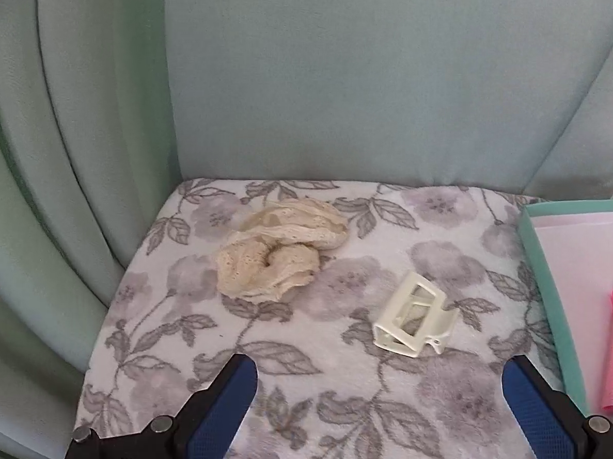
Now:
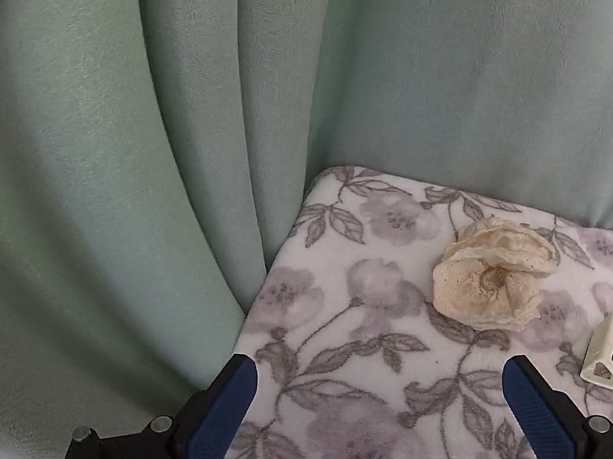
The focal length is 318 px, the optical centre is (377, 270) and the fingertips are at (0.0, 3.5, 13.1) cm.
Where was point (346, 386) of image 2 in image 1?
[156, 359]
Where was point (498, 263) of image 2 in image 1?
[273, 240]
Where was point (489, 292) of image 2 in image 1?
[263, 268]
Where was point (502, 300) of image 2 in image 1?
[265, 273]
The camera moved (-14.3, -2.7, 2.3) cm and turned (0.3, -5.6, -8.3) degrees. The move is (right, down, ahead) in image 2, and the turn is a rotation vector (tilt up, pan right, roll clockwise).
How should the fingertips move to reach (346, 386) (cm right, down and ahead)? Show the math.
Same point in image 1: (156, 359)
Lens distortion: too large to triangulate
Depth by eye: about 19.2 cm
Right of the camera: about -1.9 cm
Down from the camera: about 7.3 cm
Offset = (right, down, depth) - fingertips = (-1.9, 7.3, 19.2) - (0.0, 3.5, 13.1) = (-1.9, 3.8, 6.1) cm
Between the fingers? no
